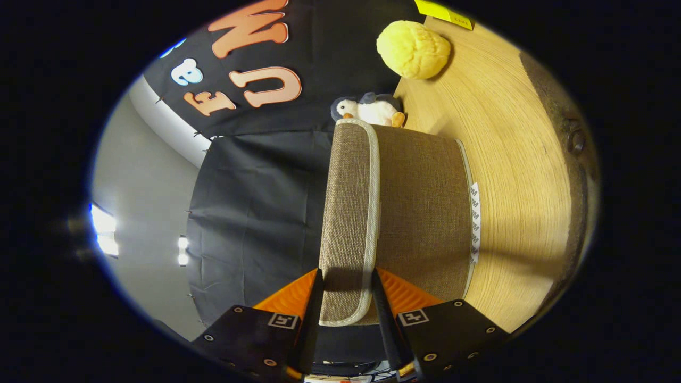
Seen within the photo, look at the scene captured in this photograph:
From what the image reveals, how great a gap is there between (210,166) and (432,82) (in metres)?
1.607

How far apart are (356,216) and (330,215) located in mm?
21

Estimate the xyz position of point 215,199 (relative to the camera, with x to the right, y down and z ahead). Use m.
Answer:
(-0.970, 0.010, 1.049)

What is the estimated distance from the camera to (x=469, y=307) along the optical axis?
0.182 ft

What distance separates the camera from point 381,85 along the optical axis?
2.023 ft

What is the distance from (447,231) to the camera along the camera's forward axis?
16.5 centimetres

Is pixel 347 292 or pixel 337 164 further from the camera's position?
pixel 337 164

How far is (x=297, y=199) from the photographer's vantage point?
1.013 metres

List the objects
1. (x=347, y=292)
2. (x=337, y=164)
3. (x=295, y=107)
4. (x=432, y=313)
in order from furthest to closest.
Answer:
(x=295, y=107)
(x=337, y=164)
(x=347, y=292)
(x=432, y=313)

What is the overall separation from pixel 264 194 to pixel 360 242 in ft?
3.432

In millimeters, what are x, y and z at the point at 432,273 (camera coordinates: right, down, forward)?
(92, 91, 154)

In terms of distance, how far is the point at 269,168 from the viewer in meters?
1.083

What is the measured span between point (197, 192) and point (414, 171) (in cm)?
159.6

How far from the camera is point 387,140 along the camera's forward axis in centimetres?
18.5

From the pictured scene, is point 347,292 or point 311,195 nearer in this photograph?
point 347,292

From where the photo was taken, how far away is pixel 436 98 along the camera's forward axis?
22.0 cm

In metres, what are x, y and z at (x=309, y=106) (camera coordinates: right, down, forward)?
(-0.198, -0.591, 0.834)

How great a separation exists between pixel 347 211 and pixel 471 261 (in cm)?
16.8

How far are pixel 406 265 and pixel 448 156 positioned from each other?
0.158 metres

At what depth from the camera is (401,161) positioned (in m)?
0.180

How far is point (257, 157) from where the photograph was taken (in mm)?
1113

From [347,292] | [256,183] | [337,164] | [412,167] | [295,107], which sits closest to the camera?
[347,292]

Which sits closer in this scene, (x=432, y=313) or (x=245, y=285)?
(x=432, y=313)
